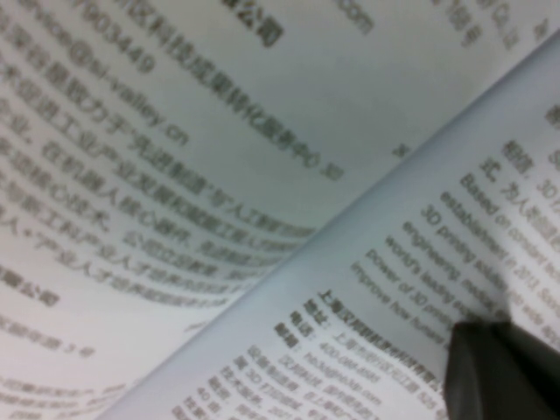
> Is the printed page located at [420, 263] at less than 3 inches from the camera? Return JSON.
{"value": false}
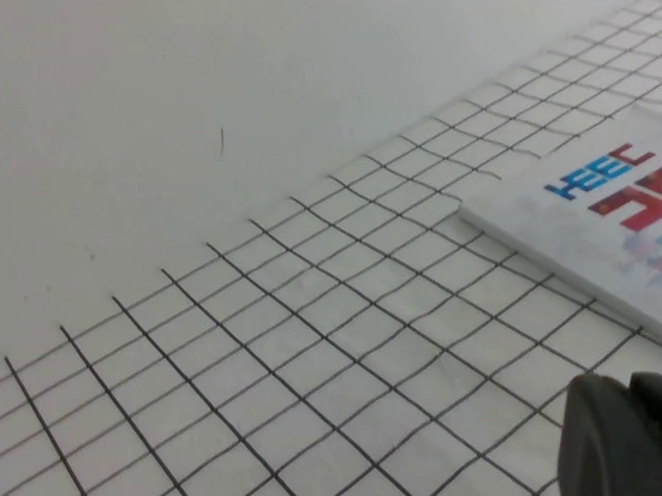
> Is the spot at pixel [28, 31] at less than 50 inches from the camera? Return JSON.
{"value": true}
